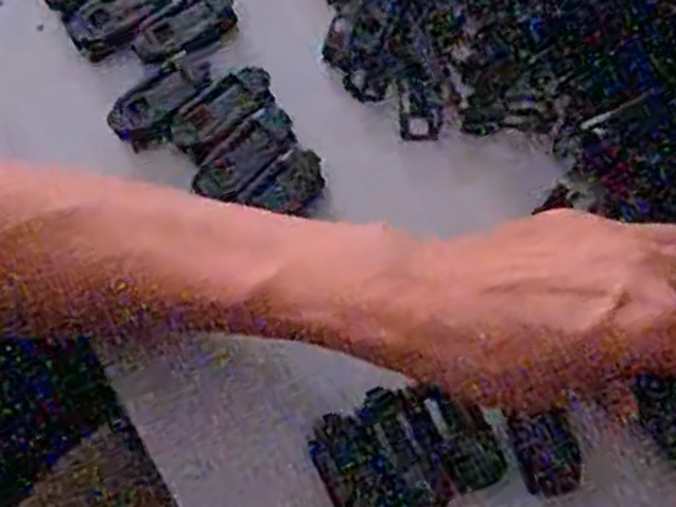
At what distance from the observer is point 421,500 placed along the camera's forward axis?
0.355 metres

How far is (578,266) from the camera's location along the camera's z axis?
0.299 m

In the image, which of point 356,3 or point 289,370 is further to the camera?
point 356,3

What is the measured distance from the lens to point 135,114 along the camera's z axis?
384 mm

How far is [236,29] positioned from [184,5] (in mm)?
27

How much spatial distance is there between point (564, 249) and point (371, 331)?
0.072 metres

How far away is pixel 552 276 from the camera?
29.8cm

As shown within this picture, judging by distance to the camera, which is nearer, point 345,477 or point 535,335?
point 535,335

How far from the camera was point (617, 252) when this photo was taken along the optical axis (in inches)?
11.86

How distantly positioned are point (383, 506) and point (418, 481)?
17mm

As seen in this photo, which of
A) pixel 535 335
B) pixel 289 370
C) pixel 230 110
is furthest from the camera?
pixel 230 110

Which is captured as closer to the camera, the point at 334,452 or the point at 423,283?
the point at 423,283

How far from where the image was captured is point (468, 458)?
35.4 cm

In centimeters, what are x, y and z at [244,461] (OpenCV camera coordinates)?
(-3.6, 8.0, 35.2)

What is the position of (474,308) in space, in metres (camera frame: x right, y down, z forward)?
(0.046, 0.018, 0.298)

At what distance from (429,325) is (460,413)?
7.0 centimetres

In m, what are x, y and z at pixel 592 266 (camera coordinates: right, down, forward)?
(0.086, 0.004, 0.298)

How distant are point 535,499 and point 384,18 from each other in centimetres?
21.3

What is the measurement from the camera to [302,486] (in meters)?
0.355

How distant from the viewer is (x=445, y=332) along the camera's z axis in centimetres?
29.7

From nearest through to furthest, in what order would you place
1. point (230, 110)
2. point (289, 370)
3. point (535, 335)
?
point (535, 335), point (289, 370), point (230, 110)

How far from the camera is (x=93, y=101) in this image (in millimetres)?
386
